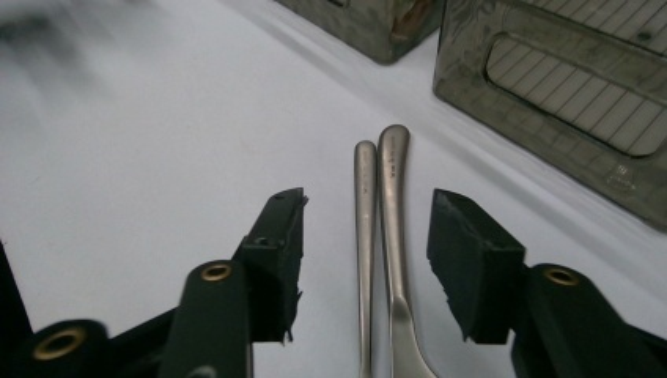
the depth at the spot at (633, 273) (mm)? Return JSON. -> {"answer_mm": 155}
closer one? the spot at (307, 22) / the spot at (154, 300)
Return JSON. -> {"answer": "spot at (154, 300)"}
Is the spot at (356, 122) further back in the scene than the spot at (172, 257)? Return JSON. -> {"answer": true}
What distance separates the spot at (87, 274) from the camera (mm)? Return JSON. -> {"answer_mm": 191}
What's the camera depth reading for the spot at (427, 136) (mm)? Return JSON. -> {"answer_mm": 208}
